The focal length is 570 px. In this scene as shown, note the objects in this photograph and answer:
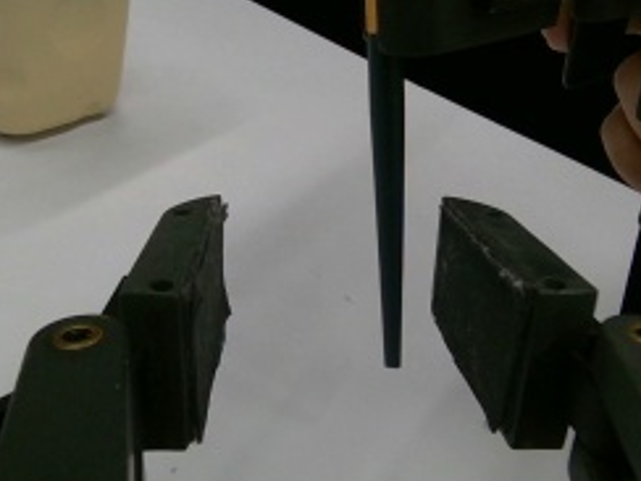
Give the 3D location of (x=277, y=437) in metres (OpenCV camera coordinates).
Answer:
(-0.016, 0.071, 0.205)

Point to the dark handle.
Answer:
[384,193]

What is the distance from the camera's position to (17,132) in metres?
0.28

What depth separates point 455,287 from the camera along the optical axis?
0.10 meters

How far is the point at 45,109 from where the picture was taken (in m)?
0.28

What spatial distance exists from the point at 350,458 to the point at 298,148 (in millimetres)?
205

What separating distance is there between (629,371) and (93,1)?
11.05 inches

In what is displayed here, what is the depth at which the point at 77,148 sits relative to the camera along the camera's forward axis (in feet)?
0.96

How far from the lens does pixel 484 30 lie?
118mm

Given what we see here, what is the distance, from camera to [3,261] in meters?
0.23

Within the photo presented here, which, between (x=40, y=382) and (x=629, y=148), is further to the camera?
(x=629, y=148)

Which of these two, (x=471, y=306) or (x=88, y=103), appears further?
(x=88, y=103)

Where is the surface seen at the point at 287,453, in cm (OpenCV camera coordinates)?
(-1.2, 7.6, 20.1)

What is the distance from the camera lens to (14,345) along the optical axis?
19.9cm

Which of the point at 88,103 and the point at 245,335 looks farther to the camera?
the point at 88,103

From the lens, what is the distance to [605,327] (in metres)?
0.08

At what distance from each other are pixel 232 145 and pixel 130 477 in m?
0.30

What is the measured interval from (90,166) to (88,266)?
72 millimetres
